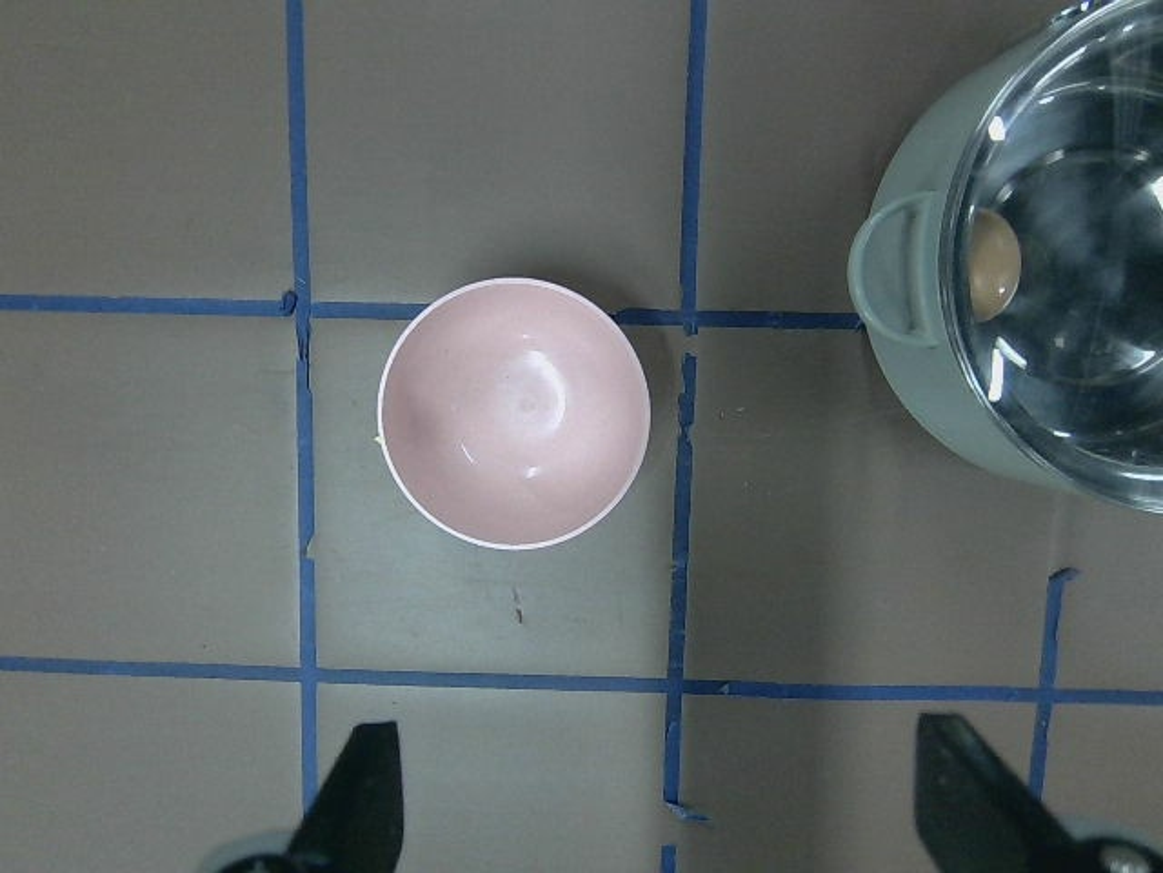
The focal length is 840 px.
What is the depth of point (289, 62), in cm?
49.5
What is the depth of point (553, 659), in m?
0.541
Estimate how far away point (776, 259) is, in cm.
50.6
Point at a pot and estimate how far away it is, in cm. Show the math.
Position in the image: (905, 348)
Edges: (1004, 55), (1004, 473)
Size in pixels = 473 - 55 = 418 px
Physical size ≈ 19.9 cm
Depth = focal length * physical size / size in pixels = 840 * 19.9 / 418 = 40.0 cm
